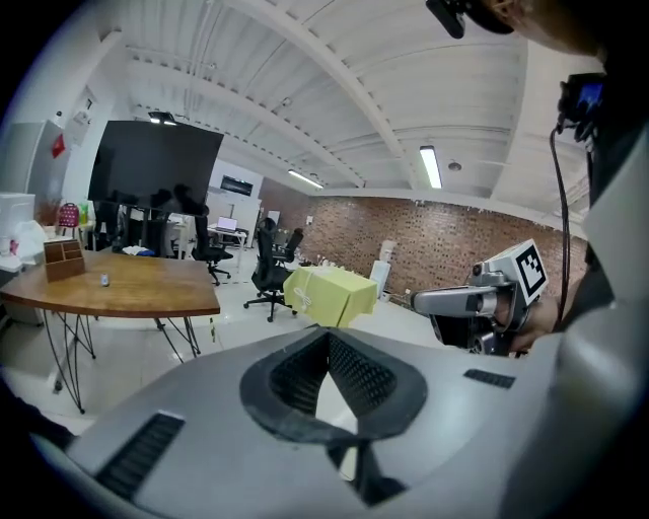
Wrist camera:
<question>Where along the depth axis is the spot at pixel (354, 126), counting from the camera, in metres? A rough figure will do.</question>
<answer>around 2.0 metres</answer>
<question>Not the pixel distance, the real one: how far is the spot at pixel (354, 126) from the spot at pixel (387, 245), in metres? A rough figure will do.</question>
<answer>around 2.5 metres</answer>
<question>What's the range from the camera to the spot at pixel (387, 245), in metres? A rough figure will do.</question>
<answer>around 3.3 metres</answer>
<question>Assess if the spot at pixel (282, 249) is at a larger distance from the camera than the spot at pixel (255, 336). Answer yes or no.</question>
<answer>yes</answer>
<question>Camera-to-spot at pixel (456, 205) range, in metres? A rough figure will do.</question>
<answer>around 2.5 metres</answer>
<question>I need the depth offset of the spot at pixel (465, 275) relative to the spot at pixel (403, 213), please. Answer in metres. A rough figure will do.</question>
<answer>around -1.0 metres</answer>
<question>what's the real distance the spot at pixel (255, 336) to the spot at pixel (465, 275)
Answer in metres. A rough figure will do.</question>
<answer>around 3.6 metres</answer>
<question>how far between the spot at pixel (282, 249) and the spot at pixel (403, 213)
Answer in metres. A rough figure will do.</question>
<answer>around 3.0 metres</answer>
